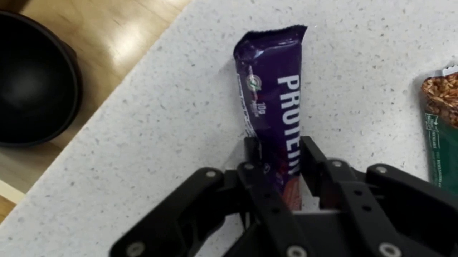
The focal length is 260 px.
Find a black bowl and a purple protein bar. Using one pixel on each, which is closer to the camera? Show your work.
Black bowl: pixel (40, 74), depth ≈ 27.4 cm
Purple protein bar: pixel (267, 51), depth ≈ 12.2 cm
Compare the depths: 12.2 < 27.4
Closer: purple protein bar
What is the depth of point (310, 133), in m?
0.183
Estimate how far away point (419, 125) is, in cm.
19.4
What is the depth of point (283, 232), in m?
0.077
